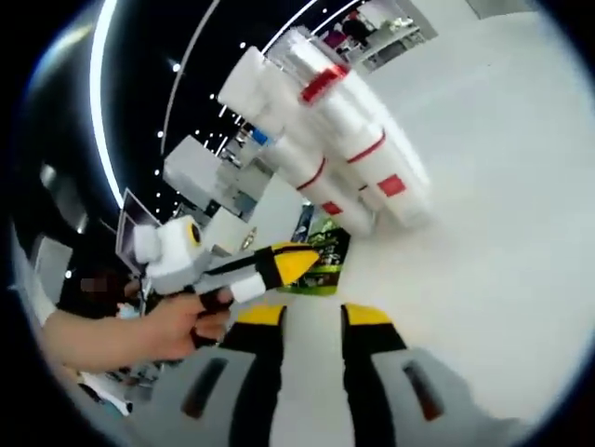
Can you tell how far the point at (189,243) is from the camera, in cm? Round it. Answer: 16 centimeters
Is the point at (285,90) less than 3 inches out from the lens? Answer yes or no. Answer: no
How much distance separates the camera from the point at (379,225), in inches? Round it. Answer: 7 inches
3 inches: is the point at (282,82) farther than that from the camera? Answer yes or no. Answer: yes
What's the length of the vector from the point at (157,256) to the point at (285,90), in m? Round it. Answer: 0.18 meters
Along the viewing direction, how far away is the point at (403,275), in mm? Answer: 129 millimeters
